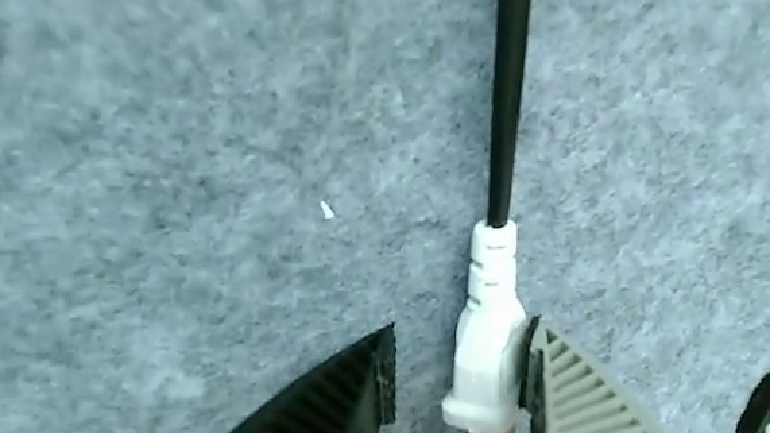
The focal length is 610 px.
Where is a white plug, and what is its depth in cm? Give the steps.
Pixel: (480, 406)
Endpoints: (457, 342), (518, 348)
Apparent span = sqrt((518 - 457)^2 + (348 - 342)^2) = 61 px
Actual span: about 1.3 cm
Depth = focal length * actual span / apparent span = 610 * 1.3 / 61 = 13.0 cm
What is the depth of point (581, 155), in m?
0.115
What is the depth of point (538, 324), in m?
0.122
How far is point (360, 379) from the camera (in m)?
0.109
